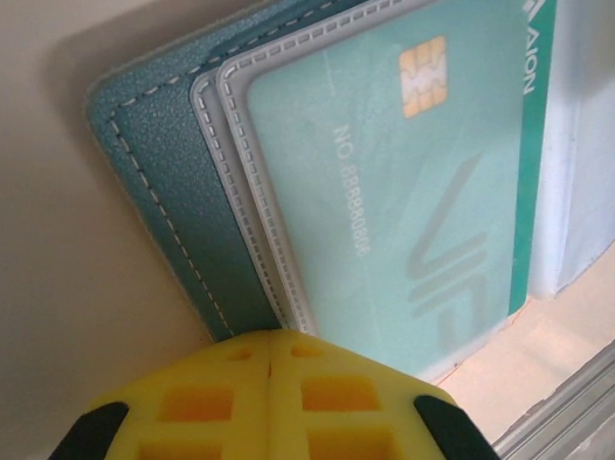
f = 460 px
(1) The teal credit card @ column 378, row 139: does the gripper go up or down in its camera picture to point straight at it?
Solution: up
(2) how much to nudge the hand left or right for the teal credit card @ column 378, row 139
Solution: right: 16 mm
